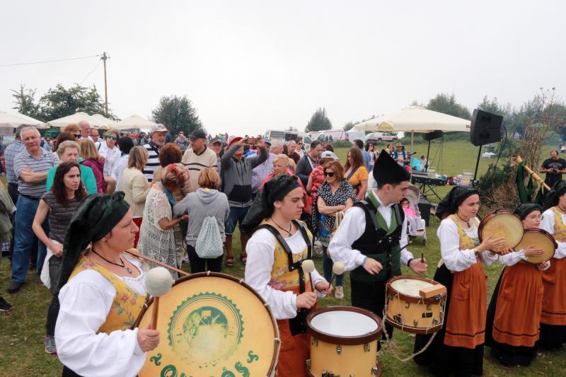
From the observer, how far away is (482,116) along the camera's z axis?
6.95 m

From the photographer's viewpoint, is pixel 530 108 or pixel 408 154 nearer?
pixel 530 108

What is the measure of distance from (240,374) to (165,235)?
3.02m

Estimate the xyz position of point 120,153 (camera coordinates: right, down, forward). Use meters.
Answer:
(-3.29, -0.70, 7.83)

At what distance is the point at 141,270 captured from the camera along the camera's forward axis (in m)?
2.31

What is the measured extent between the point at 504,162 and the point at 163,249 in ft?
35.0

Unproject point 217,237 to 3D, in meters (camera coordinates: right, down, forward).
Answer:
(-0.78, 0.58, 4.62)

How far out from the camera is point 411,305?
117 inches

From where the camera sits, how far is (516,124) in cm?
4359

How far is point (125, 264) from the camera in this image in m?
2.16

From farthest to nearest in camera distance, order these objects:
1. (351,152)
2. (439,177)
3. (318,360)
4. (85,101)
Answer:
(85,101), (439,177), (351,152), (318,360)

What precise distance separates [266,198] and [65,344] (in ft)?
5.06

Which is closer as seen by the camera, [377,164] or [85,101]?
[377,164]

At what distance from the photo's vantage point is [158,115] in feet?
132

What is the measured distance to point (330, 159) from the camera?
20.8 ft

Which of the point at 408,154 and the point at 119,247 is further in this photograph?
the point at 408,154

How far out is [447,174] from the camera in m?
22.4

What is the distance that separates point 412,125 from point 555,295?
6.95m

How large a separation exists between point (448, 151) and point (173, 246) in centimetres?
3860

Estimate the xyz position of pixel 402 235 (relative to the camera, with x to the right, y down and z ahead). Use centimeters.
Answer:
(112, 44, 361)

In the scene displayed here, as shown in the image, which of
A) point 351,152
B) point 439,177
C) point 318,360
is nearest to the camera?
point 318,360

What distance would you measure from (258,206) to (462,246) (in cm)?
197

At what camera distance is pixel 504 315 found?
408cm
